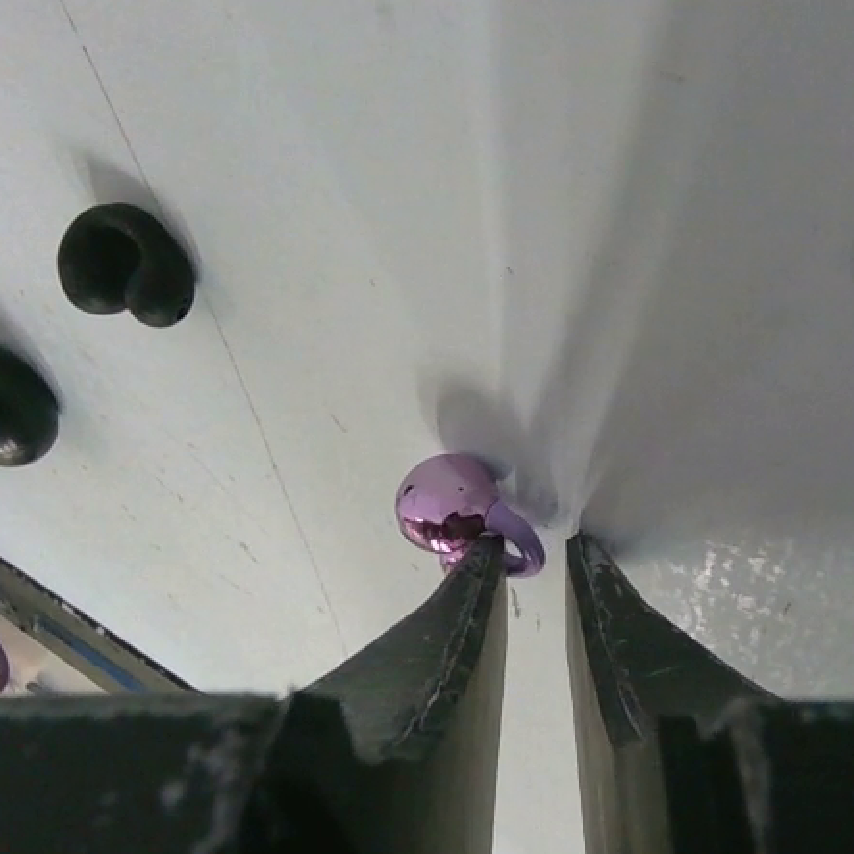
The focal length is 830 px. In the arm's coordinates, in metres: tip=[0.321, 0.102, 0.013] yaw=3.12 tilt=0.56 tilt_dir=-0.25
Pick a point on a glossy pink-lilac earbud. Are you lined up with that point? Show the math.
Glossy pink-lilac earbud: at (451, 508)
Spot straight below the gripper: (550, 533)
Error right in the picture ≈ -0.015 m
Error up in the picture ≈ 0.008 m
Picture right, in the arm's axes = (cos(yaw), sin(yaw)) = (cos(3.12), sin(3.12)) = (-1.000, 0.022)
Picture up, in the arm's axes = (-sin(yaw), cos(yaw)) = (-0.022, -1.000)
Move = error right × picture right + error up × picture up = -0.015 × (-1.000, 0.022) + 0.008 × (-0.022, -1.000) = (0.015, -0.008) m
Target = tip + move = (0.321, 0.102) + (0.015, -0.008) = (0.336, 0.094) m
Length of the move = √(0.015² + (-0.008)²) = 0.017 m
Lined up (within 0.02 m)? 0.017 < 0.02, so yes
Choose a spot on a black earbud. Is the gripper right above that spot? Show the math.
Black earbud: at (122, 258)
Spot straight below the gripper: (550, 533)
Error right in the picture ≈ -0.089 m
Error up in the picture ≈ 0.035 m
Picture right, in the arm's axes = (cos(yaw), sin(yaw)) = (cos(3.12), sin(3.12)) = (-1.000, 0.022)
Picture up, in the arm's axes = (-sin(yaw), cos(yaw)) = (-0.022, -1.000)
Move = error right × picture right + error up × picture up = -0.089 × (-1.000, 0.022) + 0.035 × (-0.022, -1.000) = (0.088, -0.037) m
Target = tip + move = (0.321, 0.102) + (0.088, -0.037) = (0.409, 0.065) m
Length of the move = √(0.088² + (-0.037)²) = 0.095 m
Lined up (within 0.02 m)? 0.095 ≥ 0.02, so no
